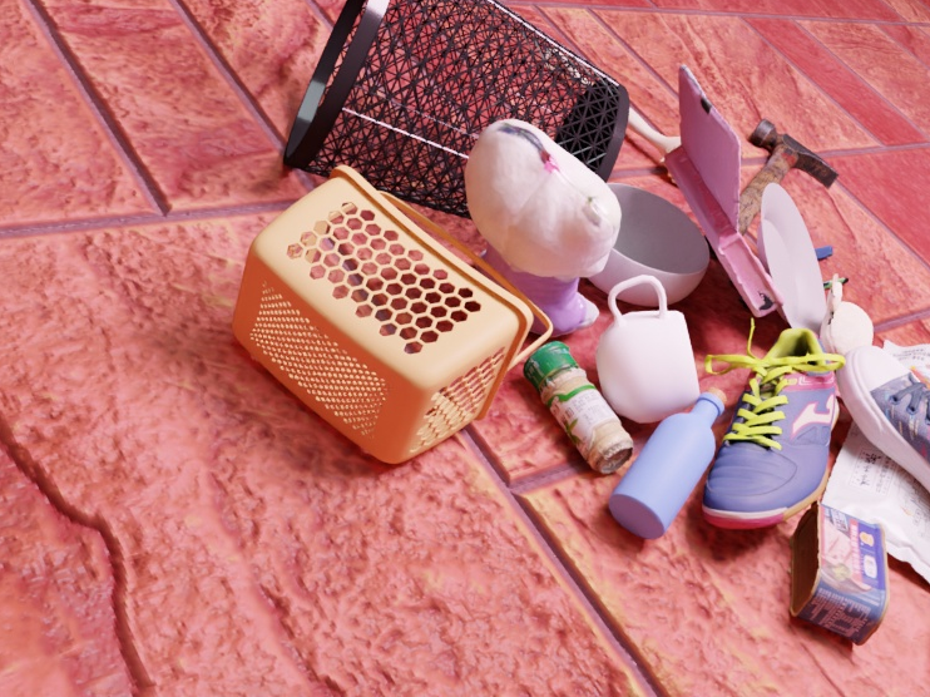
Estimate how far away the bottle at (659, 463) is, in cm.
86.7
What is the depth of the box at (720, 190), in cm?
107.7
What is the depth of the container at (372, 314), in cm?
82.6
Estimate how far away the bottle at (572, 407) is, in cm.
89.5
